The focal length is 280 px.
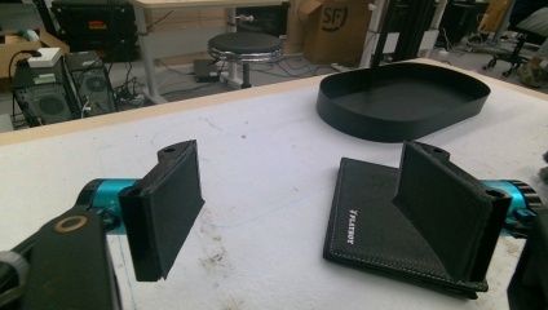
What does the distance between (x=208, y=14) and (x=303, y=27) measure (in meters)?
1.106

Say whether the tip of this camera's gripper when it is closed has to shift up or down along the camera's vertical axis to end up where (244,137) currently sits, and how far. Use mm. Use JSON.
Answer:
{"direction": "up", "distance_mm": 26}

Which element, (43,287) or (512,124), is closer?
(43,287)

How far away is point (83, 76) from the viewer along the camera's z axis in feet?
4.273

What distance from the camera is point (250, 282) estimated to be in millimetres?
177

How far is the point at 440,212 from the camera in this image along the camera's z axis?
0.271 ft

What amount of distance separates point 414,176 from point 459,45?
451.0cm

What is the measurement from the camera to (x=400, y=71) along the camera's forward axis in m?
0.503

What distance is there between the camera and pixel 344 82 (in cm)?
43.2

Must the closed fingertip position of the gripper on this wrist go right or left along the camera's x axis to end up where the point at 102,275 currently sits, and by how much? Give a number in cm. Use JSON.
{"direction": "left", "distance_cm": 4.0}

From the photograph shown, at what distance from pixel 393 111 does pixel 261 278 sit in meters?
0.323

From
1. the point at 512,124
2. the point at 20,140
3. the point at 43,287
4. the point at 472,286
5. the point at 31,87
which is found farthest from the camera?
the point at 31,87

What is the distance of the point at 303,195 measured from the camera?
0.806 feet

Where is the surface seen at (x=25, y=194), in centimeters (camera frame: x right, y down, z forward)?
(-20.4, 3.3, 22.9)

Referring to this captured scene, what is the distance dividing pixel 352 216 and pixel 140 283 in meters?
0.152

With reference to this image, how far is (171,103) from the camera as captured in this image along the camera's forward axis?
393mm

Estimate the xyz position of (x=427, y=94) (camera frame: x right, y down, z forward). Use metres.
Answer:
(0.261, -0.100, 0.470)

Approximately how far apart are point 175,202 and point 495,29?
187.87 inches

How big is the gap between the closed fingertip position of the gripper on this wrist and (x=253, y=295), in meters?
0.101

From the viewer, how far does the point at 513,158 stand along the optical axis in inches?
12.54

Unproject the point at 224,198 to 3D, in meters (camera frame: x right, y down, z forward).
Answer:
(-0.041, 0.038, 0.238)

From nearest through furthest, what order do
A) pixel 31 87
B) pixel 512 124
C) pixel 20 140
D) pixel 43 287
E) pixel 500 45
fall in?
1. pixel 43 287
2. pixel 20 140
3. pixel 512 124
4. pixel 31 87
5. pixel 500 45

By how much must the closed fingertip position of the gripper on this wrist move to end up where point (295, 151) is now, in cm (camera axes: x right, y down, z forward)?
(1.4, -0.9, 19.0)

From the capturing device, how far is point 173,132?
0.320 m

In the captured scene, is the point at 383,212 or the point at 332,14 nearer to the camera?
the point at 383,212

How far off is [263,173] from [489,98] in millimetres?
444
